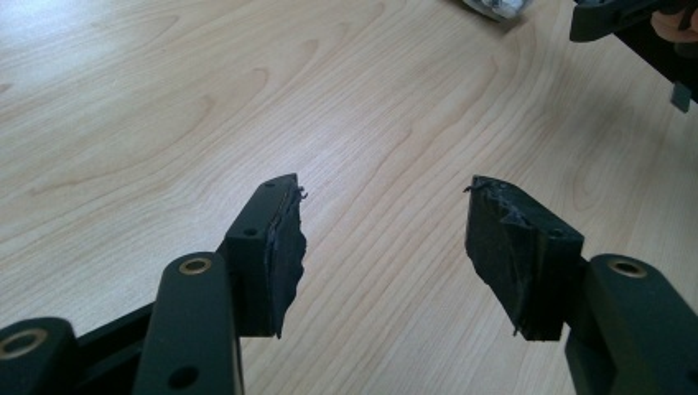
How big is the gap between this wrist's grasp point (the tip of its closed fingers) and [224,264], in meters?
0.06

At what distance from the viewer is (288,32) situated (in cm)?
25.2

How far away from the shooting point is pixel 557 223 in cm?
7.5

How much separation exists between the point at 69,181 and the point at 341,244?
13.5 cm

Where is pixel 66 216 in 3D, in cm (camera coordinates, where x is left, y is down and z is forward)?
(12.8, 0.9, 16.1)

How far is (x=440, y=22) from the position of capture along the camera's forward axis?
0.31 metres

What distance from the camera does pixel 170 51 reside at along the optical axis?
215mm

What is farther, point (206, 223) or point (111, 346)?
point (206, 223)

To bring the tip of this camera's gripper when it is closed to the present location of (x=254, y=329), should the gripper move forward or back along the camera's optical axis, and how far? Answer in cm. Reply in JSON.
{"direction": "back", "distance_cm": 3.6}

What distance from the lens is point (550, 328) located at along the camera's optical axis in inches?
2.99

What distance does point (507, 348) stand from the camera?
0.20 meters

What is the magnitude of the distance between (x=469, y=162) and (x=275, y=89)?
0.464 ft

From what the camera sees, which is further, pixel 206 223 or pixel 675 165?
pixel 675 165

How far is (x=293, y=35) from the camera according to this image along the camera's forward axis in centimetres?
25.2

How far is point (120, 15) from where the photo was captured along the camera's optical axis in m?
0.21

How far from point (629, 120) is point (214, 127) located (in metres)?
0.37

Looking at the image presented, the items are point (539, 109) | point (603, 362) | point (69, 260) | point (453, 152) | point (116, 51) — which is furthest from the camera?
point (539, 109)

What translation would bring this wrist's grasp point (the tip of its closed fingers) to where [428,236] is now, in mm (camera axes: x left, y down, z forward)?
(-39, 16, 103)

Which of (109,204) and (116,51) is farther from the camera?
(116,51)

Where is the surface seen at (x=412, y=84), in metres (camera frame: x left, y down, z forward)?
(-0.047, -0.085, 0.268)

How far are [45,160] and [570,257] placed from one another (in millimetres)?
214

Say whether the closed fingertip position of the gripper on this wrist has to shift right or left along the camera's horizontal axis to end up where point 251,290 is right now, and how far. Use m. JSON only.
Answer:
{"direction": "left", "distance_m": 0.030}

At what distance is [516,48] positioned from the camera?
13.06 inches

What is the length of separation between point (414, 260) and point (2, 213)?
0.20 meters

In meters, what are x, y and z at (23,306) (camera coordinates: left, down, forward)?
(0.131, 0.044, 0.143)

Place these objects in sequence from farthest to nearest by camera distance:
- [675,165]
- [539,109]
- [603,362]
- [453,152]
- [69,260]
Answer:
[675,165], [539,109], [453,152], [69,260], [603,362]

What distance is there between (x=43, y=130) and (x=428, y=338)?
0.22 metres
